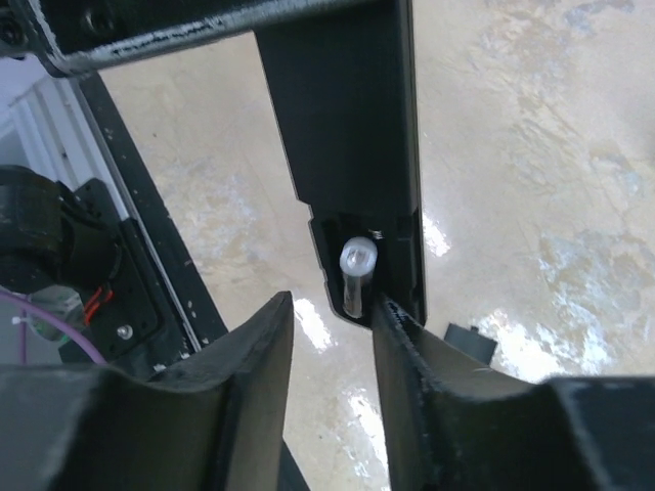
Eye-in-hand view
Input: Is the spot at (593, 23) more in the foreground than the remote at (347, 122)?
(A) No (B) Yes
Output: (A) No
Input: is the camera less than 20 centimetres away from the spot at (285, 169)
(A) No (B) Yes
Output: (A) No
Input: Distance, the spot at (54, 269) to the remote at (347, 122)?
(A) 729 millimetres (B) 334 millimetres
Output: (B) 334 millimetres
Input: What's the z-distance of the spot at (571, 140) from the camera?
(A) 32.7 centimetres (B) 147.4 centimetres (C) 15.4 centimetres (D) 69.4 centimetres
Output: (A) 32.7 centimetres
